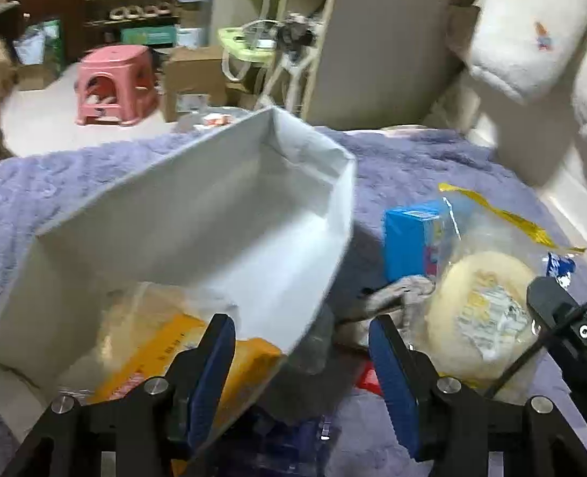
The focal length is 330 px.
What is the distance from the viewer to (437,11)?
0.516 meters

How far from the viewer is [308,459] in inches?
7.35

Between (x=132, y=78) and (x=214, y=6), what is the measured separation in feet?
1.797

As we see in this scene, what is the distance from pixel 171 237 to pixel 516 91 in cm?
52.7

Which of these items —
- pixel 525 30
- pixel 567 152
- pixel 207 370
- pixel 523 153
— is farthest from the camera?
pixel 523 153

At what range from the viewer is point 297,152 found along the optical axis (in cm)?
33.2

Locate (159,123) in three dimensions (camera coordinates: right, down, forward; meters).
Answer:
(-0.522, -0.445, 1.161)

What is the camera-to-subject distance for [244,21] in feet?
3.649

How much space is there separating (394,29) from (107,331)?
0.661 metres

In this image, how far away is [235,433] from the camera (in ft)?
0.641

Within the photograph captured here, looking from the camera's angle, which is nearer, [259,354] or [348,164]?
[259,354]

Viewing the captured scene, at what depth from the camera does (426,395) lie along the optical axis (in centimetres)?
7.0

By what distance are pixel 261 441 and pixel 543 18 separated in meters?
0.652

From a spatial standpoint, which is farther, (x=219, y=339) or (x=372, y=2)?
(x=372, y=2)

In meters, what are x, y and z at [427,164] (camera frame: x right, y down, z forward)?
(0.215, -0.120, 0.494)

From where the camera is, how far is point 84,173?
36.7cm

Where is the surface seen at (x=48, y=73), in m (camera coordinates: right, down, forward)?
(-1.383, -0.918, 1.301)

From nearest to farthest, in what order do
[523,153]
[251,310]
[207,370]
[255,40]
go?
[207,370] < [251,310] < [523,153] < [255,40]

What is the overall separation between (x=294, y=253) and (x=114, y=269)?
0.584 feet

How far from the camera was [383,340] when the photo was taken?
9.9 centimetres

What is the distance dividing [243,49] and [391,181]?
64.1 centimetres

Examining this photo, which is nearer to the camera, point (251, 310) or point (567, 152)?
point (251, 310)

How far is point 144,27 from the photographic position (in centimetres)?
175.0
